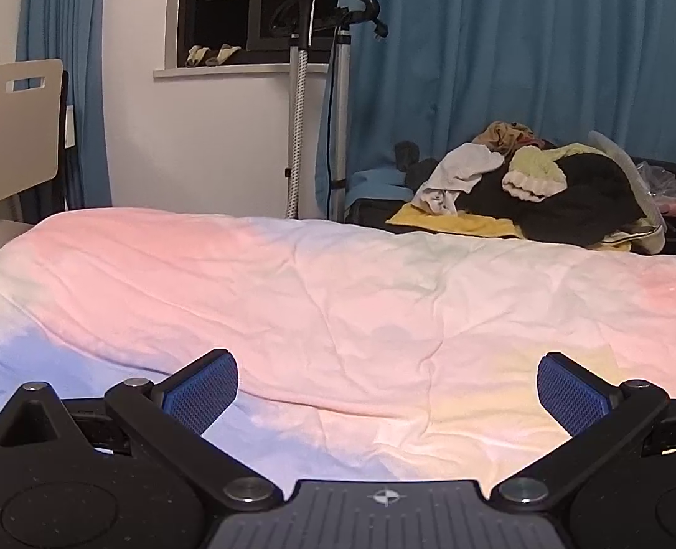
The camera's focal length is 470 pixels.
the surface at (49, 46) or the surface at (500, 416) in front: the surface at (500, 416)
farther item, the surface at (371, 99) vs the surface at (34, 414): the surface at (371, 99)
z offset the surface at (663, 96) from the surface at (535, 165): 6.6 inches
